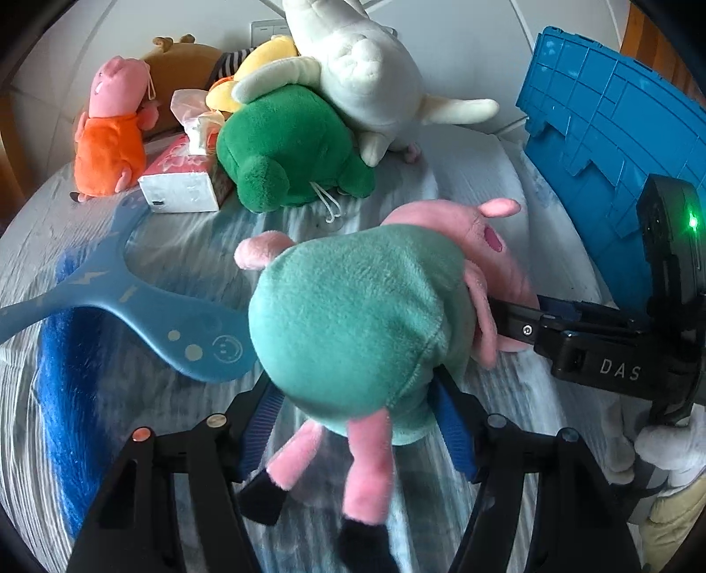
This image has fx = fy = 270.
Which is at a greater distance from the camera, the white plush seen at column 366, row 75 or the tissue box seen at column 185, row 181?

The farther one is the tissue box.

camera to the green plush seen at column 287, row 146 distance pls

It's 16.7 centimeters away.

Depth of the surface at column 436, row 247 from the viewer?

It's 11.1 centimeters away.

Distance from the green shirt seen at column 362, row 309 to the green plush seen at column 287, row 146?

Around 14.4 centimeters, point to point.

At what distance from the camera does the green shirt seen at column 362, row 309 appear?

Roughly 9.1 centimeters from the viewpoint.

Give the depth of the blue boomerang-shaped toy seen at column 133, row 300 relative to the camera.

12.8 centimeters from the camera.

